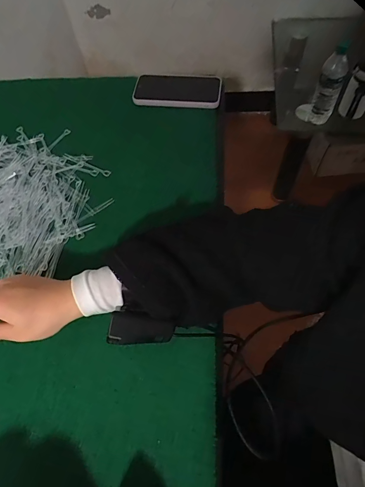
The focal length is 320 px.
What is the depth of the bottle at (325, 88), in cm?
93.8
